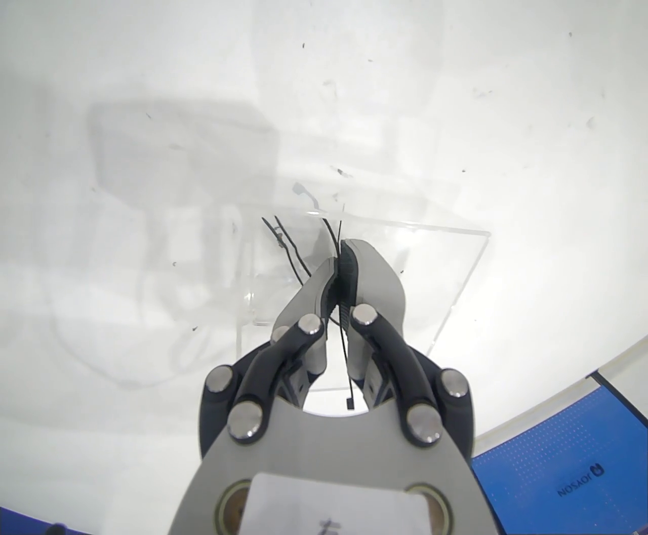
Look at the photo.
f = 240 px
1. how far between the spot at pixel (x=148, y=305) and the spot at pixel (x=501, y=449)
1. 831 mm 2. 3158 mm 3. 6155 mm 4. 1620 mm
2. 3158 mm
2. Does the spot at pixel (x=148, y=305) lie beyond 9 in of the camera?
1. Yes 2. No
2. No
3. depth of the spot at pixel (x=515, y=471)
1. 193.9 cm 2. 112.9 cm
1. 193.9 cm
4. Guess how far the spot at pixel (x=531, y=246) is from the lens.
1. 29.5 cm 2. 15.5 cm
2. 15.5 cm
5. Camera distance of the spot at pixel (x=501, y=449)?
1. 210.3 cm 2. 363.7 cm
1. 210.3 cm
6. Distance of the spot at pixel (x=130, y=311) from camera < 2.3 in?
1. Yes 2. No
2. No
